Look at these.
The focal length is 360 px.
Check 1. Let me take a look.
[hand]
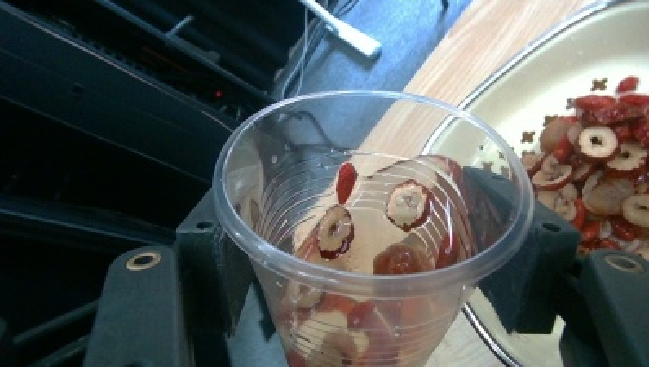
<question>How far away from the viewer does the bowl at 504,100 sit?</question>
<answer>By my estimate, the bowl at 504,100 is 18.5 centimeters from the camera.</answer>
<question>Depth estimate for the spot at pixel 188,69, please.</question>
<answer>By my estimate, the spot at pixel 188,69 is 176.9 centimeters from the camera.</answer>
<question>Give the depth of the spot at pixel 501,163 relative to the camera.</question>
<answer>The z-distance from the camera to the spot at pixel 501,163 is 9.0 centimeters.</answer>
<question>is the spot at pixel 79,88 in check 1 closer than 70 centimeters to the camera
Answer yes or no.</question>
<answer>No</answer>
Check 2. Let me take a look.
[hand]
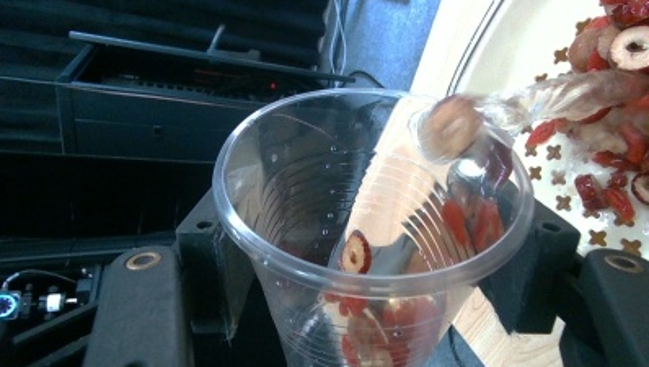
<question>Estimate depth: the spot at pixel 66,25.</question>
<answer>The spot at pixel 66,25 lies at roughly 163.6 centimeters from the camera.</answer>
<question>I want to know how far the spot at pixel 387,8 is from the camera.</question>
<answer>The distance from the camera to the spot at pixel 387,8 is 151.8 centimeters.</answer>
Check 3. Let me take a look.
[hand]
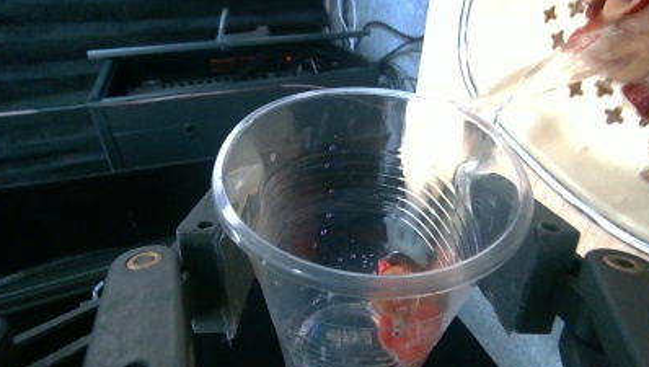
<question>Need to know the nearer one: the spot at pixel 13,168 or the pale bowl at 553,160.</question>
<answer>Comparing how far the spot at pixel 13,168 and the pale bowl at 553,160 are from the camera, the nearer is the pale bowl at 553,160.</answer>
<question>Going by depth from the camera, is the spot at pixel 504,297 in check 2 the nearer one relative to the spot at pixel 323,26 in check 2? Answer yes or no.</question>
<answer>Yes</answer>
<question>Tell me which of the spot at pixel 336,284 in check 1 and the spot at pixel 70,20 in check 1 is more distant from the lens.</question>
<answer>Of the spot at pixel 336,284 in check 1 and the spot at pixel 70,20 in check 1, the more remote from the camera is the spot at pixel 70,20 in check 1.</answer>
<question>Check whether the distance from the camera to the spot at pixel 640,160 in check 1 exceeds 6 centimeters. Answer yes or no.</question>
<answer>Yes</answer>
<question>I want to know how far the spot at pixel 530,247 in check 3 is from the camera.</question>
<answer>The camera depth at the spot at pixel 530,247 in check 3 is 7.5 centimeters.</answer>
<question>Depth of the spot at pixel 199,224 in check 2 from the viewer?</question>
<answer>Relative to the camera, the spot at pixel 199,224 in check 2 sits at a depth of 7.8 centimeters.</answer>
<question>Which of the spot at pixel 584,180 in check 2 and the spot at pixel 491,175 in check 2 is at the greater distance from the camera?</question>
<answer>Given the spot at pixel 584,180 in check 2 and the spot at pixel 491,175 in check 2, the farther one from the lens is the spot at pixel 584,180 in check 2.</answer>
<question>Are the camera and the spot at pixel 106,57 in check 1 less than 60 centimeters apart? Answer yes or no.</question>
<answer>No</answer>
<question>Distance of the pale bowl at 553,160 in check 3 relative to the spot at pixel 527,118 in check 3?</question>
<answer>A string stretched from the spot at pixel 527,118 in check 3 to the pale bowl at 553,160 in check 3 would measure 2.4 centimeters.</answer>
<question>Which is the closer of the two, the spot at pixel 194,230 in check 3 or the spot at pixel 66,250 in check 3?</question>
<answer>In the comparison between the spot at pixel 194,230 in check 3 and the spot at pixel 66,250 in check 3, the closer to the camera is the spot at pixel 194,230 in check 3.</answer>
